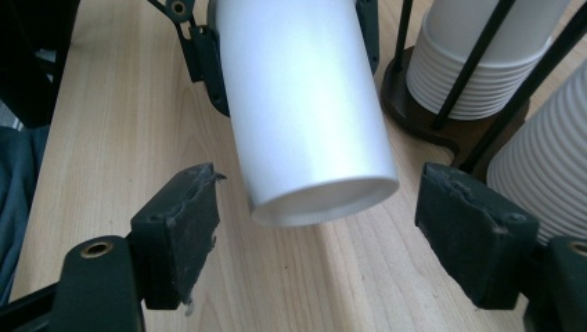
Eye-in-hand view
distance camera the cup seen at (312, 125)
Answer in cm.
9.9
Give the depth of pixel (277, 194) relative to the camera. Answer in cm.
10.0
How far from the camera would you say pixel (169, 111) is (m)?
0.264
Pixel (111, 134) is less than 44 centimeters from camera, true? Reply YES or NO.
YES.
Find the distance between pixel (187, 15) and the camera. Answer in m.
0.122
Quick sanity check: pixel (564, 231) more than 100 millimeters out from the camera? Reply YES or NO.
YES.
